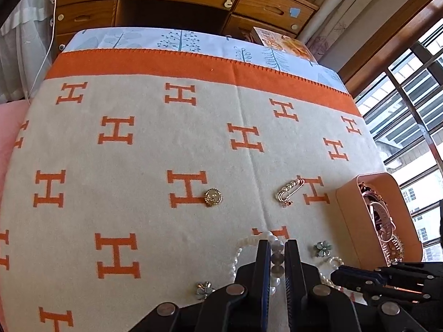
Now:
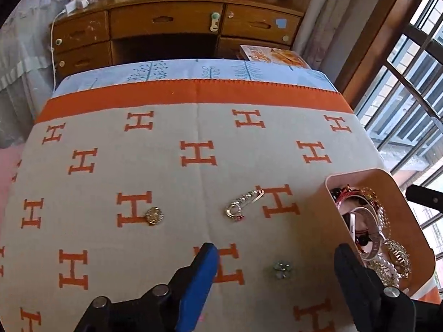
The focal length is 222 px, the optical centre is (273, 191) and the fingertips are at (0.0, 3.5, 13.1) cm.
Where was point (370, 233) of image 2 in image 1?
[383, 223]
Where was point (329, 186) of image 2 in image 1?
[358, 184]
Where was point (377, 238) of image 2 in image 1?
[389, 227]
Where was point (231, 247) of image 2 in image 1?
[283, 229]
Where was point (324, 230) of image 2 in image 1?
[350, 218]
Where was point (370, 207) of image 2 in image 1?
[382, 203]
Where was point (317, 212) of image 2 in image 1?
[342, 202]
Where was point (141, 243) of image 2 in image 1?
[200, 225]
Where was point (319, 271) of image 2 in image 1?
[347, 252]
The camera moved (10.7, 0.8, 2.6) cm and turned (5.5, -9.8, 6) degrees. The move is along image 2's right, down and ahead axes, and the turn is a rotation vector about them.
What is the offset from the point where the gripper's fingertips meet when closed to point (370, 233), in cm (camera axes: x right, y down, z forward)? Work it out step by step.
In image 1: (383, 223)
Lens distortion: too large to triangulate
Depth by eye ≈ 26.0 cm
Right of the camera ≈ 12.4 cm
Down from the camera ≈ 5.4 cm
Offset = (right, down, depth) - fingertips = (12.4, 5.4, 26.0) - (0.0, 3.5, 13.1) = (12.4, 1.9, 12.9) cm
Would the fingertips close on that exact spot? no
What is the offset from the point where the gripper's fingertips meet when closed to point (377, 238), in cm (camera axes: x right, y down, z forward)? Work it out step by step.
In image 1: (389, 227)
Lens distortion: too large to triangulate
Depth by eye ≈ 25.2 cm
Right of the camera ≈ 13.1 cm
Down from the camera ≈ 5.9 cm
Offset = (right, down, depth) - fingertips = (13.1, 5.9, 25.2) - (0.0, 3.5, 13.1) = (13.1, 2.4, 12.1) cm
Would the fingertips close on that exact spot? no
